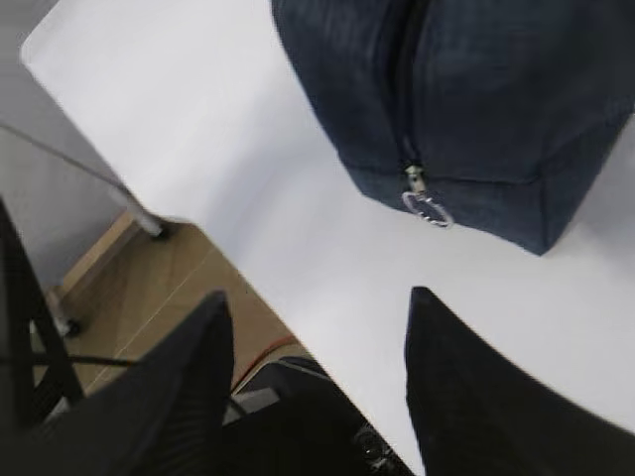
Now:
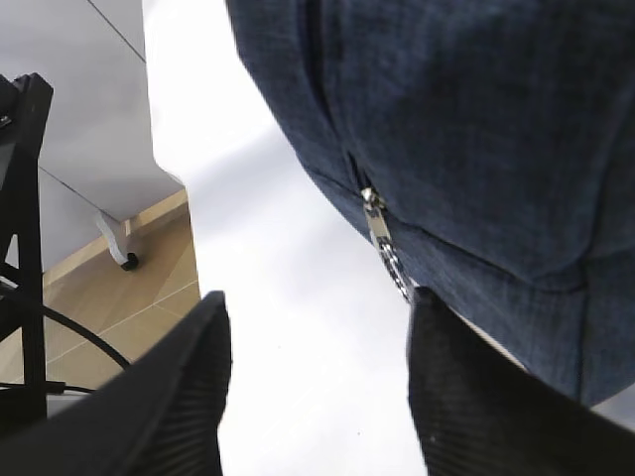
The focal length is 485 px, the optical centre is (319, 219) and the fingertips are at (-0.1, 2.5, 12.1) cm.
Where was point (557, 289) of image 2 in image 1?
[530, 181]
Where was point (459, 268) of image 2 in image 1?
[471, 192]
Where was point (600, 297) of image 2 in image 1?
[548, 178]
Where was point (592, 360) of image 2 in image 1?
[549, 214]
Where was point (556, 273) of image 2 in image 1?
[528, 173]
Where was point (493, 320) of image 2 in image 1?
[491, 216]
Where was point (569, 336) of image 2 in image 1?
[536, 205]
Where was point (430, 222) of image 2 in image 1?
[456, 172]
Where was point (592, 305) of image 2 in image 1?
[547, 183]
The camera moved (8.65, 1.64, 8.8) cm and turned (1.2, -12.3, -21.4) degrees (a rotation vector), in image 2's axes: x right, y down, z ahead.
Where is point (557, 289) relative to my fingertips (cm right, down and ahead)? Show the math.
Match in image 1: (530, 181)
Lens distortion: small
Without the rotation = (530, 181) rotated by (-1.2, 12.3, 21.4) degrees = (664, 298)
Disparity in x = 664 − 557 = 107 px
Pixels from centre = 664 − 319 = 345 px
Depth = (focal length × move right − pixels from centre × move ahead) / disparity = (485 × 8.65 − 345 × 8.8) / 107 = (4195.25 − 3036) / 107 = 1159.25 / 107 = 10.8 cm
Right of the camera = (x − centre x) × depth / focal length = (557 − 319) × 10.8 / 485 = 5.3 cm
Down from the camera = (y − centre y) × depth / focal length = (289 − 219) × 10.8 / 485 = 1.6 cm
Offset = (right, down, depth) − fingertips = (5.3, 1.6, 10.8) − (-0.1, 2.5, 12.1) = (5.4, -0.9, -1.3) cm
Is that point where the fingertips would close? no
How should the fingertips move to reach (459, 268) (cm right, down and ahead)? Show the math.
Match in image 1: (471, 192)
Lens distortion: small
Without the rotation = (471, 192) rotated by (-1.2, 12.3, 21.4) degrees = (591, 283)
Disparity in x = 591 − 459 = 132 px
Pixels from centre = 591 − 319 = 272 px
Depth = (focal length × move right − pixels from centre × move ahead) / disparity = (485 × 8.65 − 272 × 8.8) / 132 = (4195.25 − 2393.6) / 132 = 1801.65 / 132 = 13.6 cm
Right of the camera = (x − centre x) × depth / focal length = (459 − 319) × 13.6 / 485 = 3.9 cm
Down from the camera = (y − centre y) × depth / focal length = (268 − 219) × 13.6 / 485 = 1.4 cm
Offset = (right, down, depth) − fingertips = (3.9, 1.4, 13.6) − (-0.1, 2.5, 12.1) = (4.0, -1.1, 1.5) cm
Is that point where the fingertips would close? no
